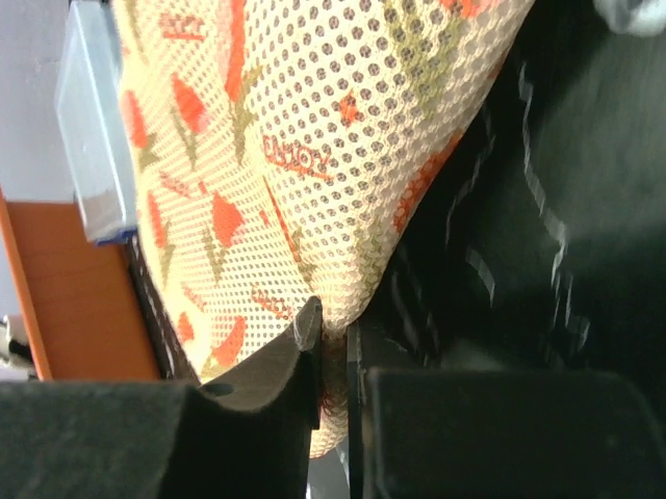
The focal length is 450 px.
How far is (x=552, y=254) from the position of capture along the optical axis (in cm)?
10.6

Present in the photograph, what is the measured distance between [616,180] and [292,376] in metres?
0.077

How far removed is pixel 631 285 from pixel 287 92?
0.280ft

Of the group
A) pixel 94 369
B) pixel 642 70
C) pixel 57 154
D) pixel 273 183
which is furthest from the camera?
pixel 57 154

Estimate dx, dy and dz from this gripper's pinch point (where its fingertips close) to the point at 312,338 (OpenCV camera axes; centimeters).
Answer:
(-0.6, 0.1, -4.4)

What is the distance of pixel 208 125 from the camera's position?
0.539 feet

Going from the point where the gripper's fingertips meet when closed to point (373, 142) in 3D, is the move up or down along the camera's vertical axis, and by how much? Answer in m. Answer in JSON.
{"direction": "up", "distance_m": 0.042}

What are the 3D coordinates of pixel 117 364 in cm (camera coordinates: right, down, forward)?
(-22.1, 11.8, 47.5)

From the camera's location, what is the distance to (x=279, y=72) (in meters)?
0.099

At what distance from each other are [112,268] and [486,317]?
1.566ft

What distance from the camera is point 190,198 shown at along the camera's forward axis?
0.191 m

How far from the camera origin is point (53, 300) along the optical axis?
456mm

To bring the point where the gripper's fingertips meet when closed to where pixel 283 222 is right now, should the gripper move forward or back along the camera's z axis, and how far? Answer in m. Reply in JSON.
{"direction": "back", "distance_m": 0.021}

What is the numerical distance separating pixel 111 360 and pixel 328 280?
17.03 inches

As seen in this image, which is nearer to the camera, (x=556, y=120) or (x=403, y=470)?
(x=403, y=470)

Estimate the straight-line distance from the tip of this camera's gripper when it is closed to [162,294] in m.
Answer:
0.117

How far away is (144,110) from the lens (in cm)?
19.5

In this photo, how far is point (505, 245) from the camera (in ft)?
0.382

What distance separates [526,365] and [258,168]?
0.307ft

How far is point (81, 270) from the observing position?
485mm

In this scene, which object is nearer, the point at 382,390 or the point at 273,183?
the point at 382,390

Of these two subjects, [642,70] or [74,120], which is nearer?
[642,70]

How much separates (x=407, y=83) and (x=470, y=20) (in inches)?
0.62

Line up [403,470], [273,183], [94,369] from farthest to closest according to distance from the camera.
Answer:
1. [94,369]
2. [273,183]
3. [403,470]

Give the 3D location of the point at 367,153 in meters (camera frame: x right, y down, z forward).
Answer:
(0.008, -0.021, 0.096)

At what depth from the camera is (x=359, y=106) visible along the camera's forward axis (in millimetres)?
92

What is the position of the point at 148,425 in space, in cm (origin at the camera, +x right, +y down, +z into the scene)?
(-1.3, 1.2, 3.2)
